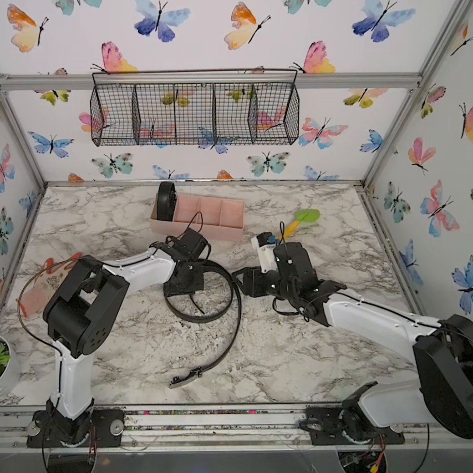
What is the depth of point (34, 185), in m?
1.227
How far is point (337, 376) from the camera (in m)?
0.828
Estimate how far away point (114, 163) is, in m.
1.223
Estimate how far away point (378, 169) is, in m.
1.191
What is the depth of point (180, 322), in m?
0.909
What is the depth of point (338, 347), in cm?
87.2
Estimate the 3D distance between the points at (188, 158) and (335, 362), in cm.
77.0
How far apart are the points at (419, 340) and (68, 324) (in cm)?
50.0
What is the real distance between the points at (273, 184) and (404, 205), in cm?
41.3
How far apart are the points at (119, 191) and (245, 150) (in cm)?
46.6
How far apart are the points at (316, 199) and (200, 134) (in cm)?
46.1
